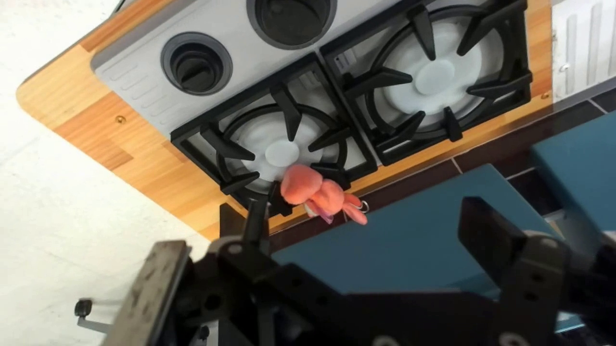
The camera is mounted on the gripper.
| range to the pink-orange plush toy seen at (x=317, y=192) | 0.306 m |
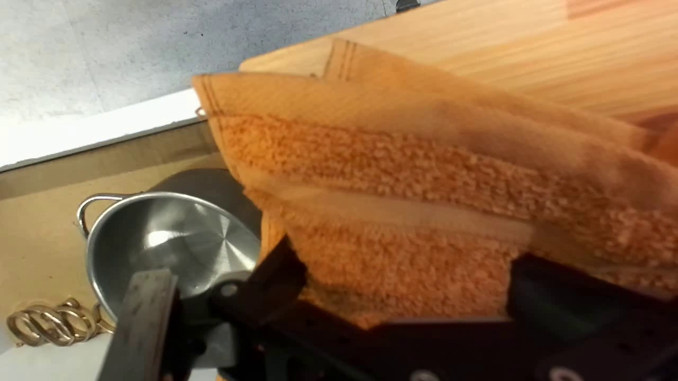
| range to the silver pot seen at (x=164, y=238) | 0.259 m |
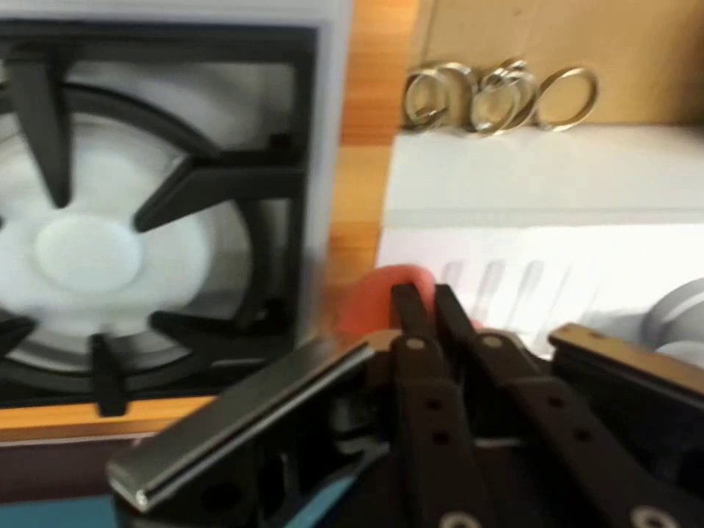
| range to the narrow orange-brown wooden strip seen at (x=361, y=176) | 0.184 m |
